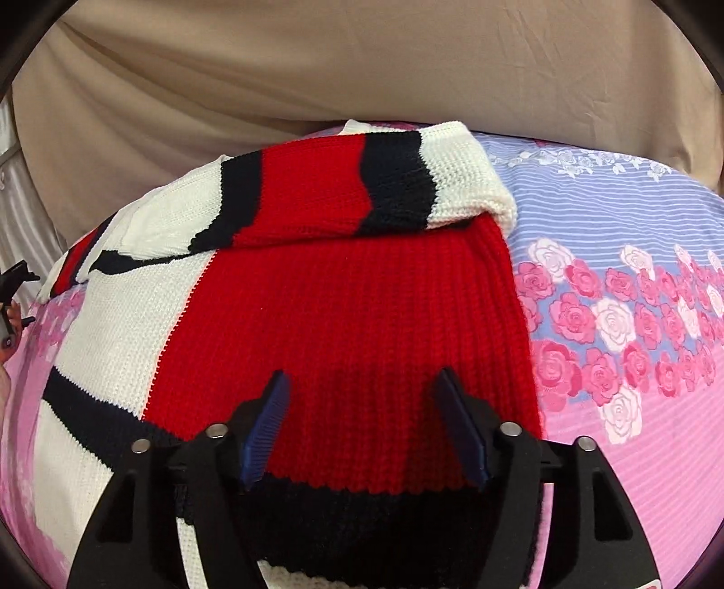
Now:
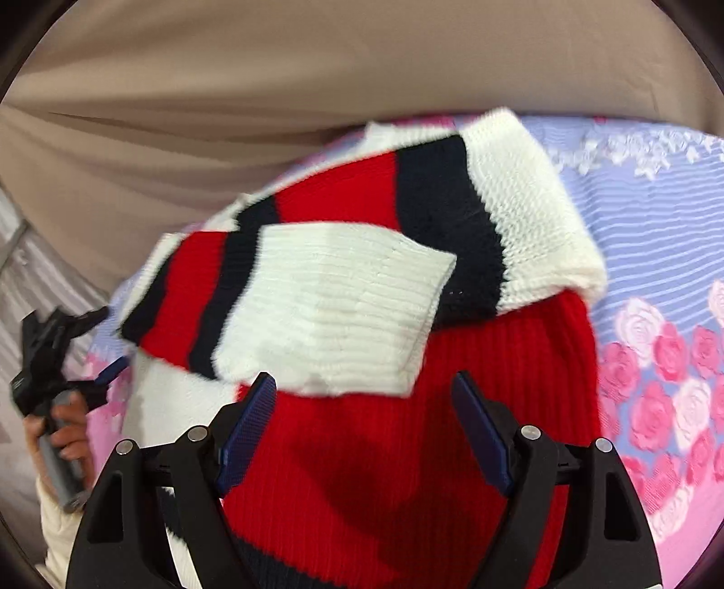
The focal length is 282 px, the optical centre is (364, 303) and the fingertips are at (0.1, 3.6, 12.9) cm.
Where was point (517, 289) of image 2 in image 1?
[444, 208]
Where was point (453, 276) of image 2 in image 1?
[394, 202]
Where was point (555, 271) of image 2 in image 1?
[474, 196]
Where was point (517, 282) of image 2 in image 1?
[444, 204]
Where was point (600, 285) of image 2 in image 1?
[510, 212]
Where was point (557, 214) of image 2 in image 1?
[479, 170]
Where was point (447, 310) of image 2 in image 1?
[386, 223]
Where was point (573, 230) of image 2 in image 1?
[492, 179]
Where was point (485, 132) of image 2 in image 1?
[439, 131]
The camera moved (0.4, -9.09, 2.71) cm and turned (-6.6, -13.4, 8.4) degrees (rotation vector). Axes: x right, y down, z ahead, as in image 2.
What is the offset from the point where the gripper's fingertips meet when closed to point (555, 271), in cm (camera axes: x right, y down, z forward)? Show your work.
Match in image 1: (474, 196)
Lens distortion: too large to triangulate
Depth by eye: about 12.2 cm
Right of the camera: about 10.1 cm
Down from the camera: about -1.7 cm
From the fingertips = (right, down, depth) - fingertips = (10.1, -1.7, 12.2) - (0.1, 3.6, 12.9) = (10.0, -5.3, -0.7) cm
Between the fingers? no
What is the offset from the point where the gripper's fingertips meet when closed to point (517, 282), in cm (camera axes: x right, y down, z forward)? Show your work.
Match in image 1: (444, 204)
Lens distortion: too large to triangulate
Depth by eye: about 13.3 cm
Right of the camera: about 8.1 cm
Down from the camera: about -1.1 cm
From the fingertips = (right, down, depth) - fingertips = (8.1, -1.1, 13.3) - (0.1, 3.6, 12.9) = (8.0, -4.7, 0.4) cm
Between the fingers? no
